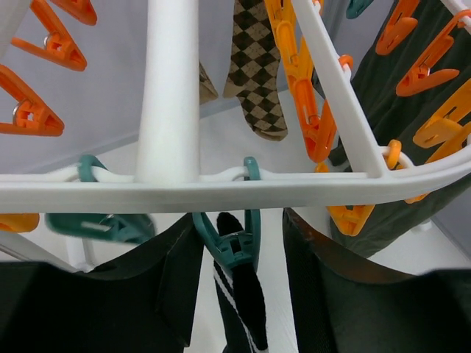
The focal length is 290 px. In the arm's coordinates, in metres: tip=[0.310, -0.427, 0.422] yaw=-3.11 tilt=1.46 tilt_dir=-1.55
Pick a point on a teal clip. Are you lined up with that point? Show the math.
Teal clip: at (234, 246)
Spot straight below the gripper: (232, 320)
Offset right in the image: about -0.004 m
Offset up in the image: about -0.025 m, ignoring height (the point only appears above the landing spot because of the viewpoint)
Image right, in the arm's axes = (cos(yaw), sin(yaw)) = (cos(-3.11), sin(-3.11)) = (-1.000, -0.032)
Image up, in the arm's axes = (-sin(yaw), cos(yaw)) = (0.032, -1.000)
Move = offset right * image right + offset up * image up = -0.004 * (-1.000, -0.032) + (-0.025) * (0.032, -1.000) = (0.003, 0.025) m
New position = tip + move = (0.310, -0.427) + (0.003, 0.025) = (0.313, -0.402) m
Length of the move = sqrt(0.003^2 + 0.025^2) = 0.025 m
Lined up (within 0.02 m)? 0.025 >= 0.02, so no
